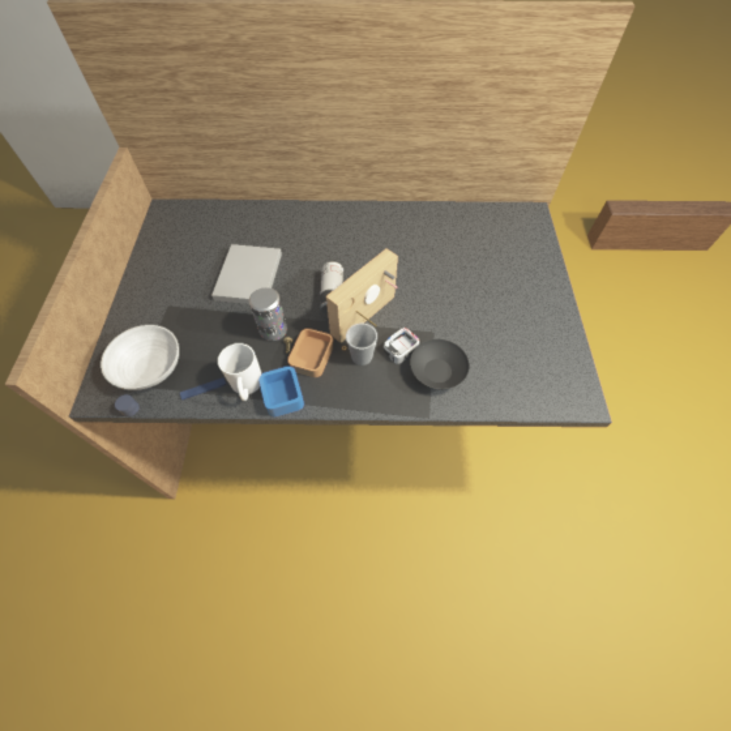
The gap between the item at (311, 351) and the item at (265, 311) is 4 cm.
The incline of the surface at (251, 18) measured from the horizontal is 90 deg.
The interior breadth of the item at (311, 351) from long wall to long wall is 7 cm.
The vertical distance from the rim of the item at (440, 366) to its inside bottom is 3 cm.
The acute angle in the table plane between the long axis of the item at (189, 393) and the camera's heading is 67 deg.
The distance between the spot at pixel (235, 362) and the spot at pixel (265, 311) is 13 cm.
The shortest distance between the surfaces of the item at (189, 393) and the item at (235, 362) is 1 cm.
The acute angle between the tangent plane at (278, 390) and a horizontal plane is 0 deg.
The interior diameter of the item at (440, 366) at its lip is 13 cm.
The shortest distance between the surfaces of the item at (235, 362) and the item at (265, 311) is 8 cm.
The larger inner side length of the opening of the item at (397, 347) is 7 cm.
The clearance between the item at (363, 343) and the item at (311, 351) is 4 cm.
